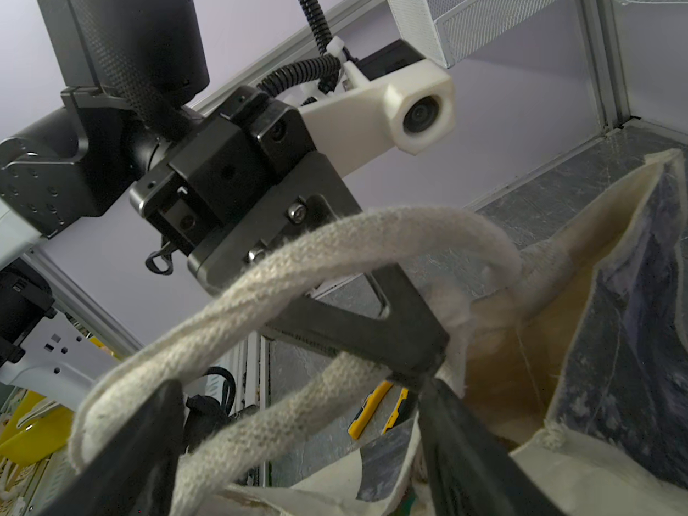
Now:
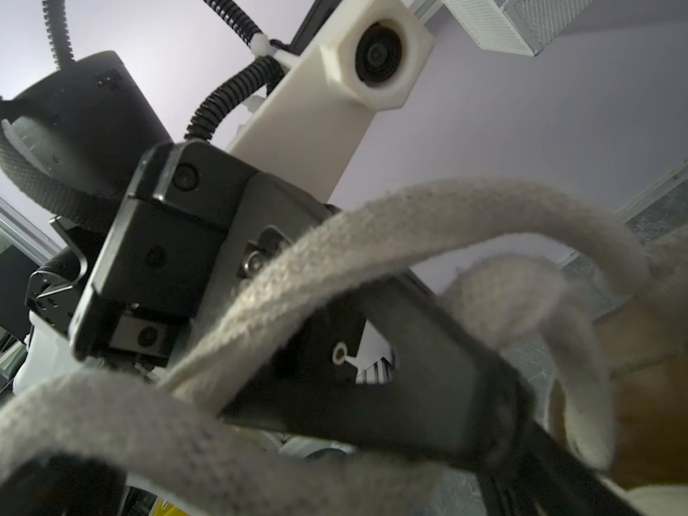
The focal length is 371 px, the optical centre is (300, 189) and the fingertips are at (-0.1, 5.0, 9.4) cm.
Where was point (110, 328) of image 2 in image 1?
[167, 204]
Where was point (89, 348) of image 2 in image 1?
[149, 213]
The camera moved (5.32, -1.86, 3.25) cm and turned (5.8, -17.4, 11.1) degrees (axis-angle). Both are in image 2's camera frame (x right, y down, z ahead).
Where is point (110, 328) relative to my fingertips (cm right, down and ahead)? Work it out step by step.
In image 1: (167, 204)
Lens distortion: small
With the camera's turn undone = (167, 204) rotated by (-5.8, 17.4, -11.1) degrees = (292, 254)
Shift in x = 292 − 110 = 182 px
Pixels from centre = 292 − 300 = -8 px
Depth = (focal length × move right − pixels from centre × move ahead) / shift = (371 × 5.32 − (-8) × 3.25) / 182 = (1973.72 − (-26)) / 182 = 1999.72 / 182 = 11.0 cm
Right of the camera ≈ -5.7 cm
Down from the camera ≈ 3.9 cm
From the fingertips = (right, down, depth) − fingertips = (-5.7, 3.9, 11.0) − (-0.1, 5.0, 9.4) = (-5.6, -1.1, 1.6) cm
Would the fingertips close on that exact spot? no
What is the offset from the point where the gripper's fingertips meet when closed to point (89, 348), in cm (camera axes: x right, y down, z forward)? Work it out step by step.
In image 1: (149, 213)
Lens distortion: small
With the camera's turn undone = (149, 213) rotated by (-5.8, 17.4, -11.1) degrees = (278, 265)
Shift in x = 278 − 89 = 189 px
Pixels from centre = 278 − 300 = -22 px
Depth = (focal length × move right − pixels from centre × move ahead) / shift = (371 × 5.32 − (-22) × 3.25) / 189 = (1973.72 − (-71.5)) / 189 = 2045.22 / 189 = 10.8 cm
Right of the camera ≈ -6.2 cm
Down from the camera ≈ 4.4 cm
From the fingertips = (right, down, depth) − fingertips = (-6.2, 4.4, 10.8) − (-0.1, 5.0, 9.4) = (-6.1, -0.6, 1.4) cm
Would the fingertips close on that exact spot? no
